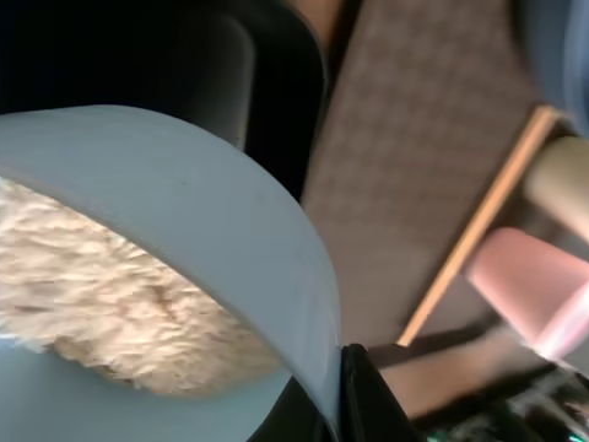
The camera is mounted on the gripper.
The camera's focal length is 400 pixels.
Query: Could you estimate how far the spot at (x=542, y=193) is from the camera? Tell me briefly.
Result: Looks like 11.2 inches.
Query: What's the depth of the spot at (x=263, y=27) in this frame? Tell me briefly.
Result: 5.8 inches, roughly.
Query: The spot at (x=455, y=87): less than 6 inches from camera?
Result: No.
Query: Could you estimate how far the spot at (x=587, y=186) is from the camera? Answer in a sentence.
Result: The camera is 9.8 inches from the spot at (x=587, y=186).
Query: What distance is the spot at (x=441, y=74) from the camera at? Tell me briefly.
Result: Maybe 8.2 inches.
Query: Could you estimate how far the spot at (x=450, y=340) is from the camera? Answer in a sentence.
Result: That's 15.2 inches.
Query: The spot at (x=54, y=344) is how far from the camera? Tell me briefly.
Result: Somewhere near 5.2 inches.
